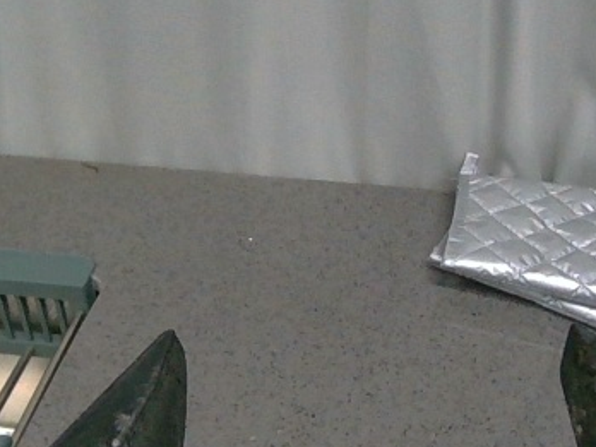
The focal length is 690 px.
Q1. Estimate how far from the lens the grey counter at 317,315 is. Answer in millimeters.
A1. about 518 mm

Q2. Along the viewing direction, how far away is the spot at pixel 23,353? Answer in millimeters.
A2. about 495 mm

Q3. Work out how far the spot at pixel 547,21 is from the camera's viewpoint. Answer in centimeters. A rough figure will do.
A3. about 58 cm

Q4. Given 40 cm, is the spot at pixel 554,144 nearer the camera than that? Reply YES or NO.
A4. NO

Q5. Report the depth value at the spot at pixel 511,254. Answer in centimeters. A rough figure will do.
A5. about 53 cm

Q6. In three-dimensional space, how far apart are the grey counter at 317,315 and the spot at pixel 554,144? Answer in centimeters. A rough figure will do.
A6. about 30 cm

